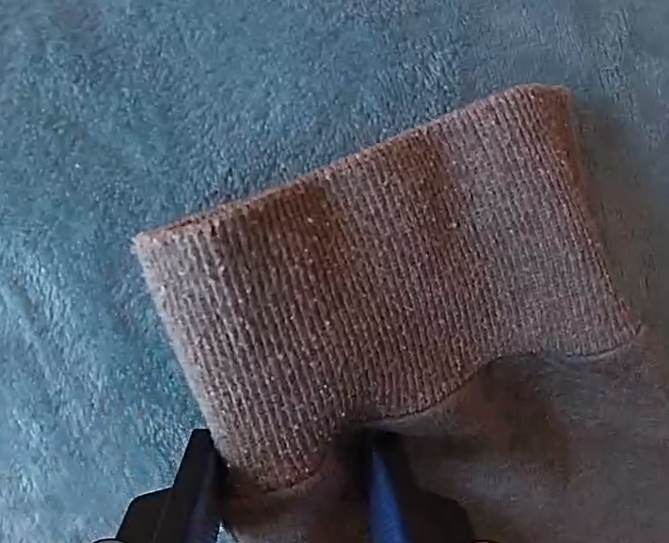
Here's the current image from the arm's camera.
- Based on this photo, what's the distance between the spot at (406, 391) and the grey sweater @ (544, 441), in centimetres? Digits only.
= 5.8
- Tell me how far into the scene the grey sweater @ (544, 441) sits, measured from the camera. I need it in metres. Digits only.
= 0.165
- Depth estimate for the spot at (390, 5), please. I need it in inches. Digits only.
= 5.5
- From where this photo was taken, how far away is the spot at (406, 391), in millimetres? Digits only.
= 139
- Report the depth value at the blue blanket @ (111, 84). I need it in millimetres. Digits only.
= 130
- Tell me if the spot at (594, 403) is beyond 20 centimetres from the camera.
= no
